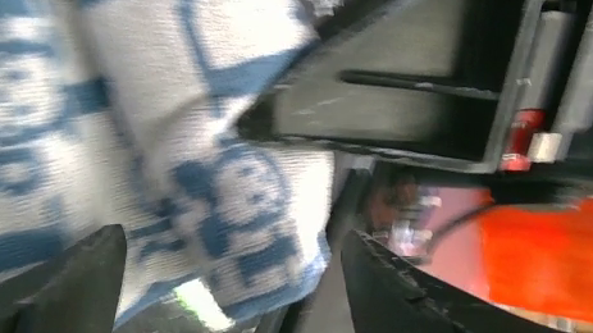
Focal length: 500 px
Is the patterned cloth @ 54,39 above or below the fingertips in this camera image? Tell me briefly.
In the camera image, the patterned cloth @ 54,39 is above the fingertips.
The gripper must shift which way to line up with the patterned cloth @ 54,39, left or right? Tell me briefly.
Left!
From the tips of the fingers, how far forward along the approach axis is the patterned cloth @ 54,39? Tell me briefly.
Roughly 4.5 cm ahead of the tips.
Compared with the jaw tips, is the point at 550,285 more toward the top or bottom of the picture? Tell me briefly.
The point at 550,285 is nearer the bottom of the picture than the jaw tips.
